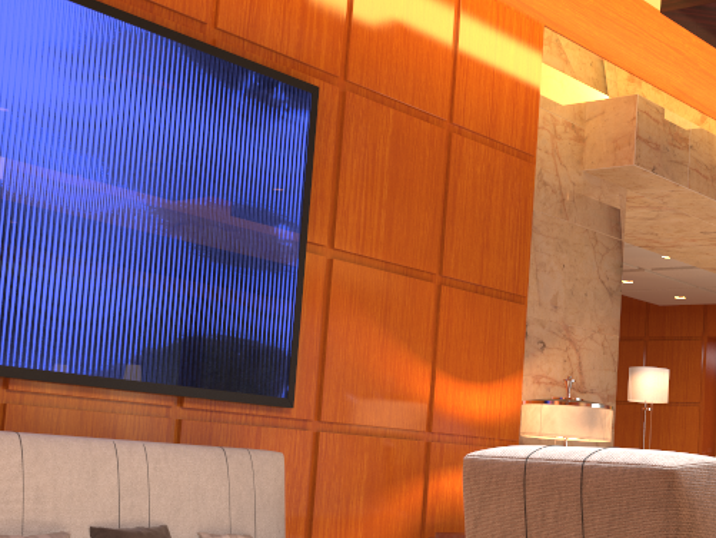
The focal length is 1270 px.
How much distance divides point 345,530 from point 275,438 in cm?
63

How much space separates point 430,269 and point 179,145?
5.58 feet

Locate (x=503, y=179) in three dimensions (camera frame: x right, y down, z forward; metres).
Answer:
(0.80, -0.49, 6.89)

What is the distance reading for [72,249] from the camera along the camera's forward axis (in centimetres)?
479

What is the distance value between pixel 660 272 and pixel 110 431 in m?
8.25

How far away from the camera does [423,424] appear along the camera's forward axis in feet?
20.7

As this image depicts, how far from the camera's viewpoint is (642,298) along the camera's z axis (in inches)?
551

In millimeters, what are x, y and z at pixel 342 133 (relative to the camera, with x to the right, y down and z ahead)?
(-70, -630, 5979)

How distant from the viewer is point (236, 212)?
212 inches

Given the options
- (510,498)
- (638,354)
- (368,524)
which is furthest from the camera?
(638,354)

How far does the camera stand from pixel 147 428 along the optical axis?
5.07m

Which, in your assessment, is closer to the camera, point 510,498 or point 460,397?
point 510,498

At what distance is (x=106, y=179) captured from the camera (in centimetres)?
492

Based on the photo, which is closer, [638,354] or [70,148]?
[70,148]

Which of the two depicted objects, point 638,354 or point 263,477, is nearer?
point 263,477

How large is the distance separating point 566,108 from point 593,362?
1.53m

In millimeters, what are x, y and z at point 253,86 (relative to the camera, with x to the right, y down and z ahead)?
(-442, -777, 5502)

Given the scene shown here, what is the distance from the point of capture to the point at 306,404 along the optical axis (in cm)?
571

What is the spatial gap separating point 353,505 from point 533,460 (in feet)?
13.2

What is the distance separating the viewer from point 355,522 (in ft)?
19.4

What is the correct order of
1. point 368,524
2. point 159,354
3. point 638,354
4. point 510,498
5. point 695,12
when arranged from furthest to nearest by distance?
1. point 638,354
2. point 695,12
3. point 368,524
4. point 159,354
5. point 510,498

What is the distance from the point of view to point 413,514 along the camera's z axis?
6.22 m

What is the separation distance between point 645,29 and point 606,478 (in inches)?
266
